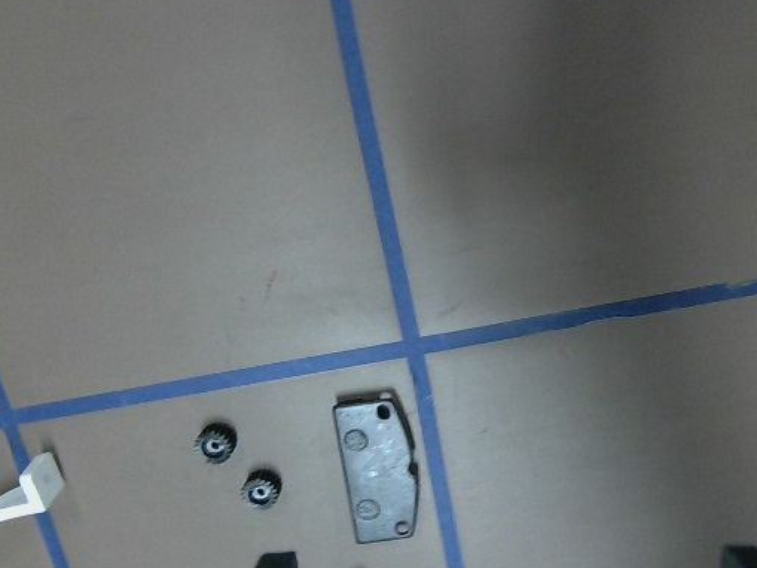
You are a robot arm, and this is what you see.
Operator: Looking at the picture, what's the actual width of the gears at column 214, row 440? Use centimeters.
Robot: 2.2 centimeters
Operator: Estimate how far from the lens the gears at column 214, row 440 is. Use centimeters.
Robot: 39.8 centimeters
